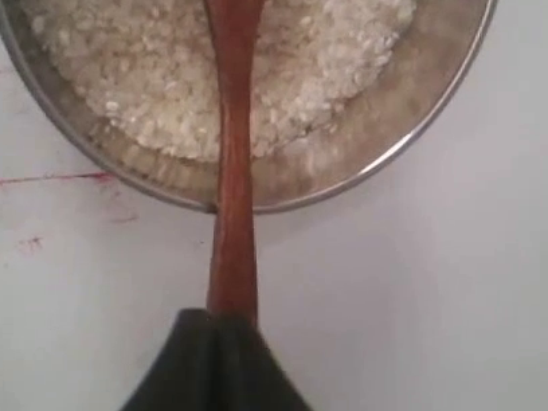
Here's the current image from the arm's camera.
[request] Could you estimate how far the surface at (x=259, y=280) is from the camera?
A. 27.5cm
B. 51.6cm
C. 14.7cm
[reply] A.
[request] Does the surface at (x=520, y=192) lie beyond 20cm of the camera?
A. No
B. Yes
[reply] B.
[request] Tell me by how much the surface at (x=360, y=108) is farther from the camera than the surface at (x=28, y=78).
A. 9.8cm
B. 4.7cm
C. 6.8cm
[reply] B.
[request] What's the length of the vector from the surface at (x=520, y=192) to the surface at (x=402, y=19)?
A. 28.0cm
B. 14.4cm
[reply] B.
[request] What's the depth of the surface at (x=545, y=179) in this frame?
A. 48.8cm
B. 32.5cm
[reply] B.
[request] Distance of the surface at (x=492, y=324) from the lens?
A. 33.5cm
B. 3.4cm
C. 15.6cm
D. 7.3cm
[reply] A.
[request] Find the depth of the surface at (x=402, y=19).
A. 30.4cm
B. 21.0cm
[reply] B.
